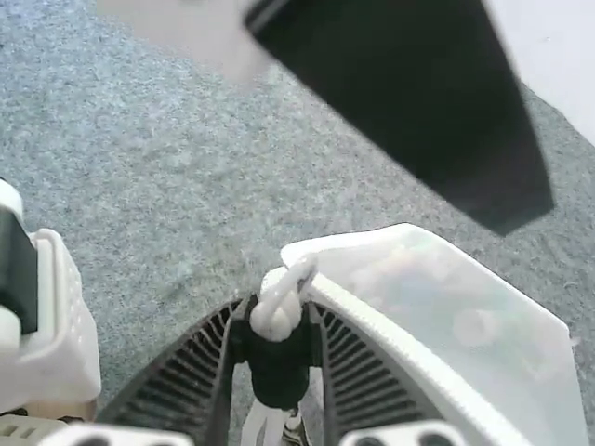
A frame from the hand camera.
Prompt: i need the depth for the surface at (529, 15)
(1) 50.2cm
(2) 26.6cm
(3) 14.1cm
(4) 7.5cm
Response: 1

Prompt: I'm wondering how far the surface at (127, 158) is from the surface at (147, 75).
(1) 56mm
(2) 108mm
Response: 2

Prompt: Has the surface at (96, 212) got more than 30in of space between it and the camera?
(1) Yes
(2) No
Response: 2

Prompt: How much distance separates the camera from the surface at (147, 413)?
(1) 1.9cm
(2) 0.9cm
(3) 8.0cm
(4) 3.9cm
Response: 3

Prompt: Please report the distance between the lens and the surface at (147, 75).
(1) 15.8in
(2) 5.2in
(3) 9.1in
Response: 1

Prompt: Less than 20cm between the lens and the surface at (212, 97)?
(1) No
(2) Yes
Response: 1

